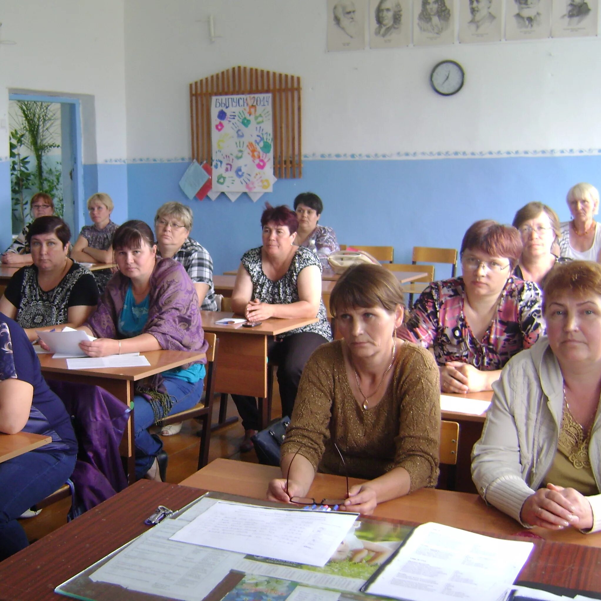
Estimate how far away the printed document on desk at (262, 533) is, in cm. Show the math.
Endpoints: (185, 525), (343, 540)
Real span ≈ 28.8 cm
Apparent span = √((343 - 185)² + (540 - 525)²) = 159 px
Focal length ≈ 760 px
Depth = focal length · real span / apparent span = 760 · 28.8 / 159 = 137.7 cm
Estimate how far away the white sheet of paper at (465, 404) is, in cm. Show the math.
Endpoints: (439, 402), (487, 409)
Real span ≈ 15.1 cm
Apparent span = √((487 - 439)² + (409 - 402)²) = 49 px
Depth = focal length · real span / apparent span = 760 · 15.1 / 49 = 234.2 cm
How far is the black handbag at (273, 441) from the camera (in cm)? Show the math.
Endpoints: (284, 416), (272, 465)
Real span ≈ 14.4 cm
Apparent span = √((284 - 272)² + (465 - 416)²) = 50 px
Depth = focal length · real span / apparent span = 760 · 14.4 / 50 = 218.9 cm
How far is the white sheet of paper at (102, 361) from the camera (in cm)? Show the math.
Endpoints: (66, 363), (146, 359)
Real span ≈ 32.6 cm
Apparent span = √((146 - 66)² + (363 - 359)²) = 80 px
Depth = focal length · real span / apparent span = 760 · 32.6 / 80 = 309.7 cm
